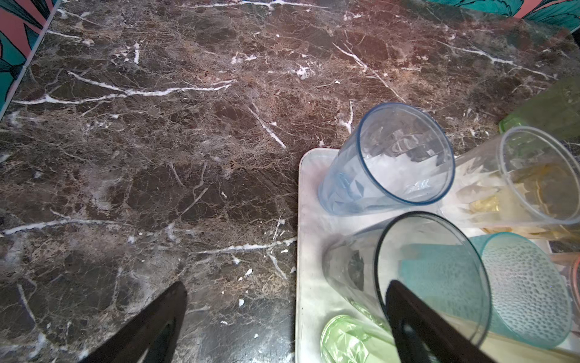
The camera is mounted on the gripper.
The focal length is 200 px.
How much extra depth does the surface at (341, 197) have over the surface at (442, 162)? approx. 0.044 m
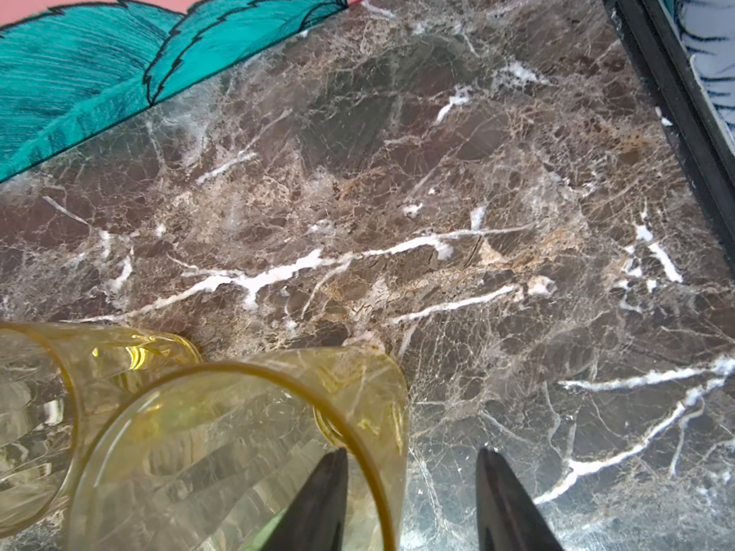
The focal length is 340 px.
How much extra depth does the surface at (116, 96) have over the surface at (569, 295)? approx. 0.079 m
